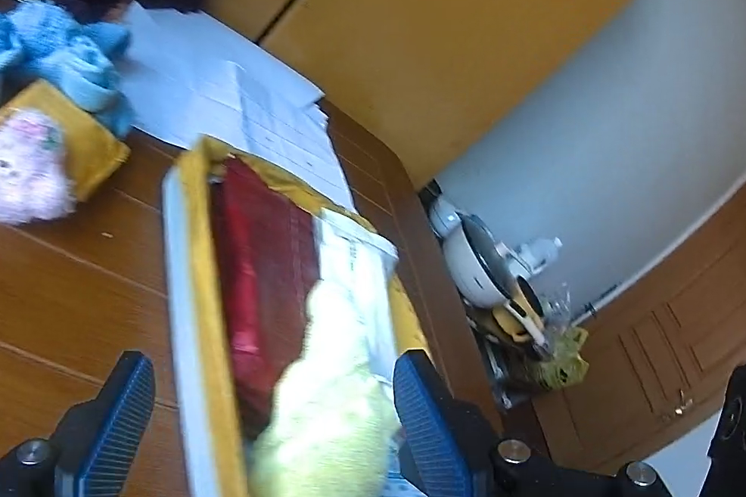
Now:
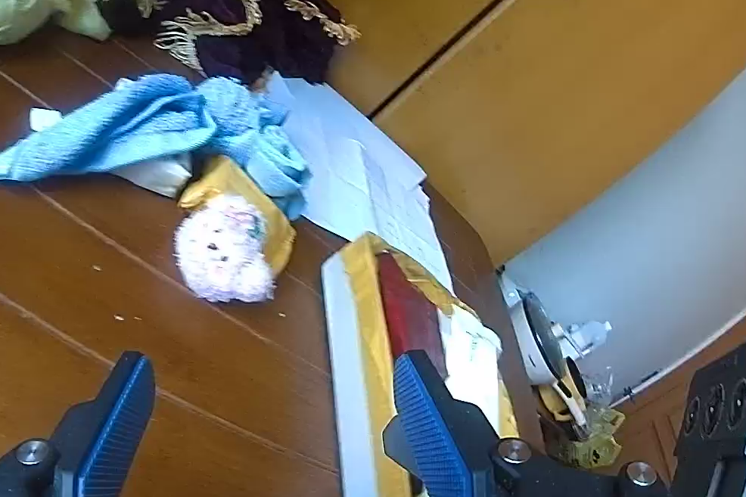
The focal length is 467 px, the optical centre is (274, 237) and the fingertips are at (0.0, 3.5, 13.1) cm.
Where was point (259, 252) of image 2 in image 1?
[53, 163]
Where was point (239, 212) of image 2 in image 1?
[31, 124]
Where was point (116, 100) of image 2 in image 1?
out of view
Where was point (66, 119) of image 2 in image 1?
out of view
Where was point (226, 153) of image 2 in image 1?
[42, 75]
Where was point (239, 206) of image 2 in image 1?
[32, 119]
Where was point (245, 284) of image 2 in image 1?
[38, 199]
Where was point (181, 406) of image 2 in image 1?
out of view
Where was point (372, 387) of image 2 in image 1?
[198, 299]
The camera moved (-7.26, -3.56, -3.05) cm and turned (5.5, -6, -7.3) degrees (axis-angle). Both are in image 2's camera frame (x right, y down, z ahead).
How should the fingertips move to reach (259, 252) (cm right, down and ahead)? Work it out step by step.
Same point in image 1: (53, 163)
Lens distortion: too large to triangulate
Estimated depth ≈ 25.0 cm
Right of the camera = (x - centre x) * depth / focal length = (259 - 274) * 25.0 / 467 = -0.8 cm
Down from the camera = (y - centre y) * depth / focal length = (252 - 237) * 25.0 / 467 = 0.8 cm
Offset = (right, down, depth) - fingertips = (-0.8, 0.8, 25.0) - (0.0, 3.5, 13.1) = (-0.8, -2.7, 11.9) cm
Between the fingers? no
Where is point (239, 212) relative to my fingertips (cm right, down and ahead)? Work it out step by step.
Same point in image 1: (31, 124)
Lens distortion: too large to triangulate
Estimated depth ≈ 25.0 cm
Right of the camera = (x - centre x) * depth / focal length = (239 - 274) * 25.0 / 467 = -1.9 cm
Down from the camera = (y - centre y) * depth / focal length = (212 - 237) * 25.0 / 467 = -1.3 cm
Offset = (right, down, depth) - fingertips = (-1.9, -1.3, 25.0) - (0.0, 3.5, 13.1) = (-1.9, -4.8, 11.9) cm
Between the fingers? no
